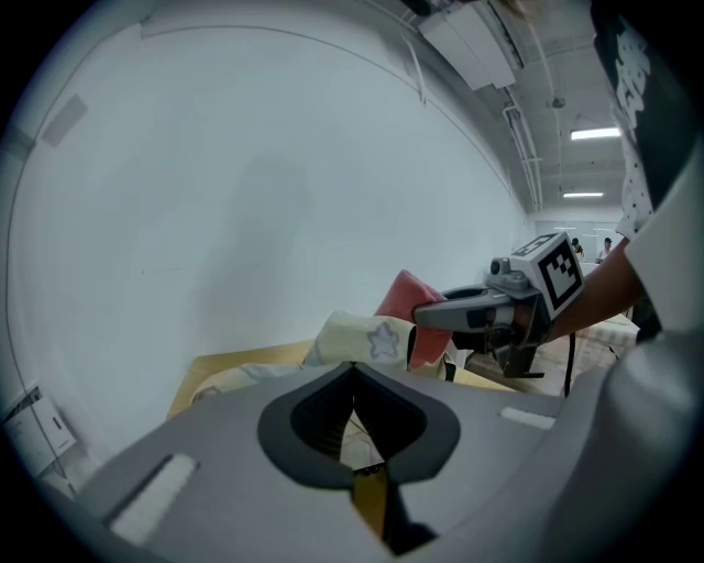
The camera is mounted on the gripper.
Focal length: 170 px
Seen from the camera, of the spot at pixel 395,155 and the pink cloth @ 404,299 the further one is the spot at pixel 395,155.
